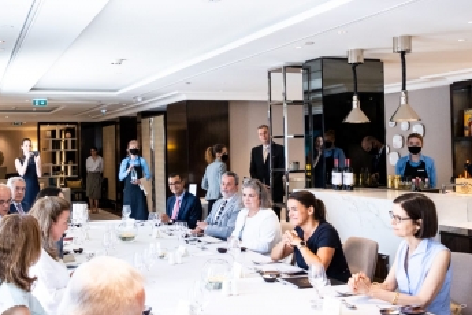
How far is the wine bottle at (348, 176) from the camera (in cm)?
641.0
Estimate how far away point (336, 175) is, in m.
6.496
